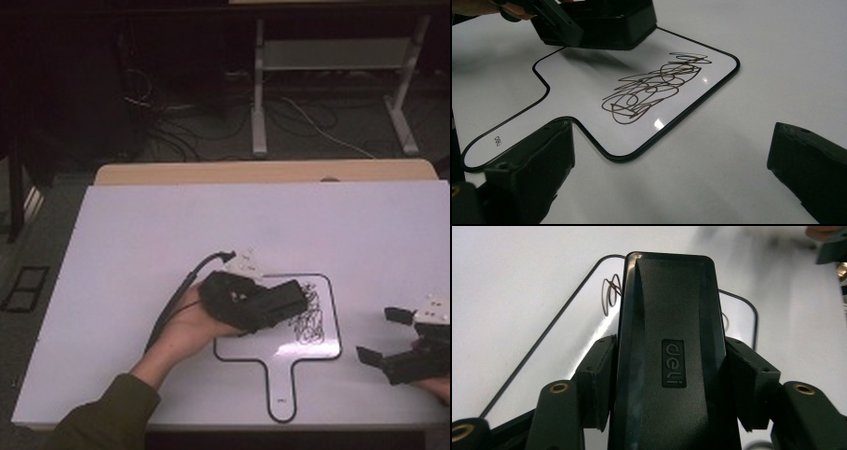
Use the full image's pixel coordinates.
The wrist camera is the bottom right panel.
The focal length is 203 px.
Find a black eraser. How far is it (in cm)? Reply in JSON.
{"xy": [668, 356], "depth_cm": 7.7}
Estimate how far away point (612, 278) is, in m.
0.192
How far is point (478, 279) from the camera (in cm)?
18.0
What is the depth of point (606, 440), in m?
0.123
